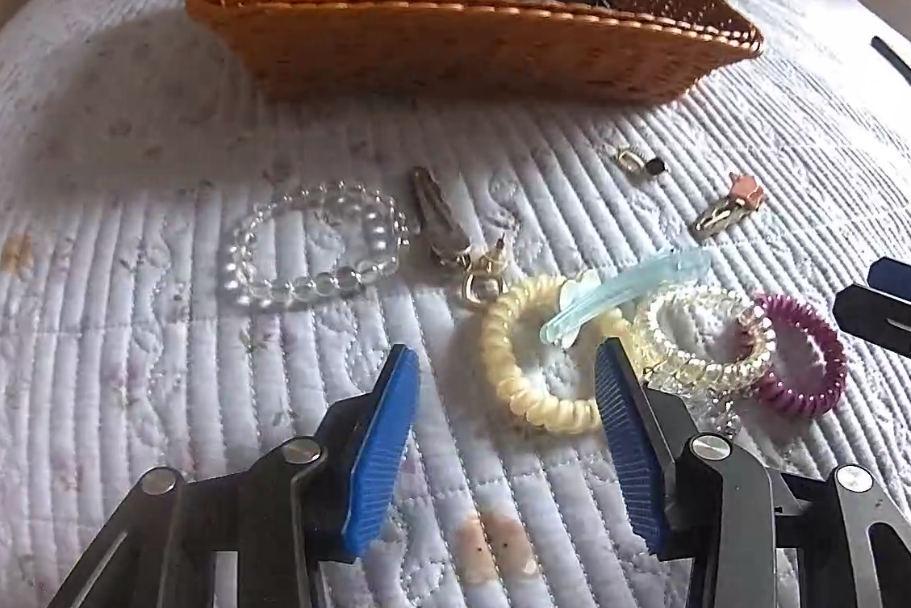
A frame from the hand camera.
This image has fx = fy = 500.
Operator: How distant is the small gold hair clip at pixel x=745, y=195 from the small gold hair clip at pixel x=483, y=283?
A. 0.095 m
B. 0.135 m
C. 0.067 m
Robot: B
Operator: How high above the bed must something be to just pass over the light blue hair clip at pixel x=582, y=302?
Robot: 0.015 m.
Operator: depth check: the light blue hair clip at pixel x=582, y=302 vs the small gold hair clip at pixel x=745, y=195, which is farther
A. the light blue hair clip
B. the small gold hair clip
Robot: B
